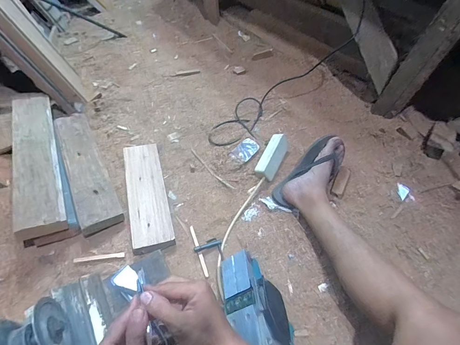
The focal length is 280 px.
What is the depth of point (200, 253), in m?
0.73
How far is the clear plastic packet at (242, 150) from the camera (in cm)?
93.5
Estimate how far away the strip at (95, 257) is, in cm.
72.9
